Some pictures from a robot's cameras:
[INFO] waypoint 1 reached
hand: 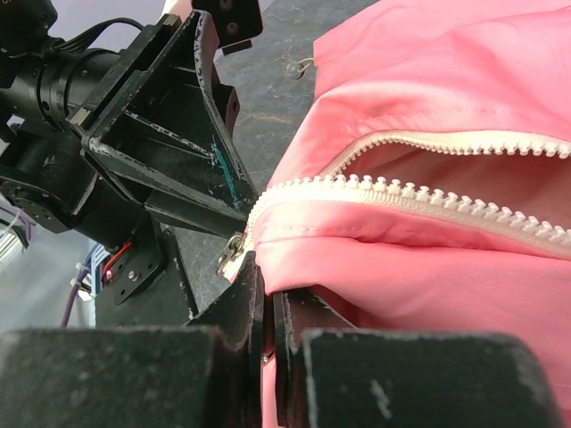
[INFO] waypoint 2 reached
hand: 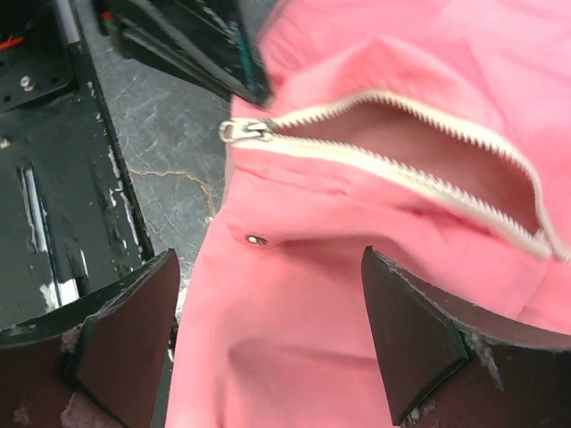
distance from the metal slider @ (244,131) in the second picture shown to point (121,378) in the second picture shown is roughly 12.4 centimeters
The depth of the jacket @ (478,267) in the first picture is 10.5 centimeters.
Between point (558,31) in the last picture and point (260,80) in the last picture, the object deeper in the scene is point (558,31) in the last picture.
